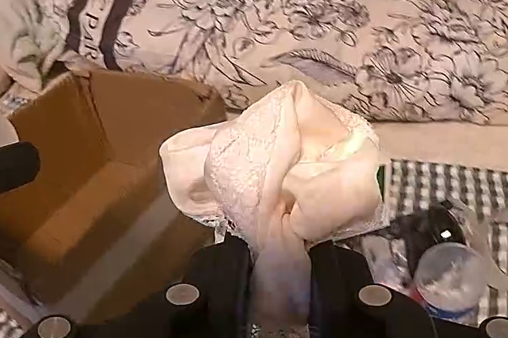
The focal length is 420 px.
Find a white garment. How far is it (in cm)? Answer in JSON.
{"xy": [286, 172], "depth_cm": 10.3}
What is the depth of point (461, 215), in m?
0.39
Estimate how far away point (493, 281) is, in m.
0.35
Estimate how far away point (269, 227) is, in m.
0.10
